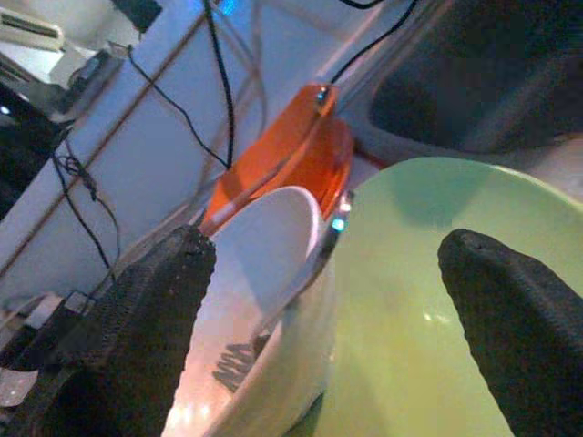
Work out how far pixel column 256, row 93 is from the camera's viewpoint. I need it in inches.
About 20.0 in.
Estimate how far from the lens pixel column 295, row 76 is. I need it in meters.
About 0.511 m.
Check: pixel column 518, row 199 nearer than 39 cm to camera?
Yes.
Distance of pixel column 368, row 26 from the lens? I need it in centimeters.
About 49.9 cm.
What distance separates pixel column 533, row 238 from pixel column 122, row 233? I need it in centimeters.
About 53.5 cm.
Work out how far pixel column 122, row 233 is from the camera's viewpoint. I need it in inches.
About 21.6 in.
